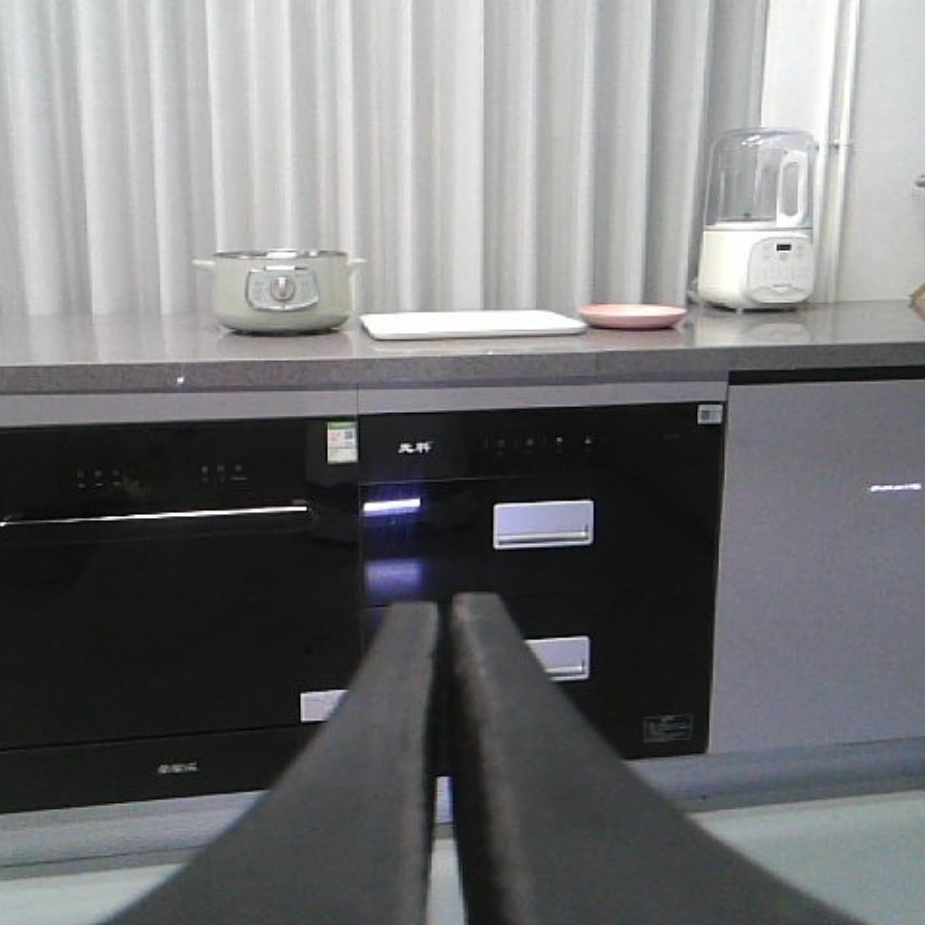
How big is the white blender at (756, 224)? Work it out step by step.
Actual size ≈ 36.2 cm
Edge pixels: (756, 128), (756, 307)
Apparent size = 307 - 128 = 179 px
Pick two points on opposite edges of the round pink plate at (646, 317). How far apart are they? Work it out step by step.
Actual size ≈ 17.5 cm
Edge pixels: (582, 317), (683, 317)
Apparent size = 683 - 582 = 101 px
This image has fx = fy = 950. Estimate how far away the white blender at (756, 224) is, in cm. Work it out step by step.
Distance from the camera = focal length * actual size / apparent size = 950 * 36.2 / 179 = 192.1 cm
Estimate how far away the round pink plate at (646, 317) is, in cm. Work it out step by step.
Distance from the camera = focal length * actual size / apparent size = 950 * 17.5 / 101 = 164.6 cm
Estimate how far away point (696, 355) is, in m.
1.482
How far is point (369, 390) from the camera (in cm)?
143.1
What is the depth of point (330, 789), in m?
0.075
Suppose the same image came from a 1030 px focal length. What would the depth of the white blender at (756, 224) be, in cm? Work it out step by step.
Distance from the camera = focal length * actual size / apparent size = 1030 * 36.2 / 179 = 208.3 cm
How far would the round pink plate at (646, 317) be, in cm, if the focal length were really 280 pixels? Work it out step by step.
Distance from the camera = focal length * actual size / apparent size = 280 * 17.5 / 101 = 48.5 cm
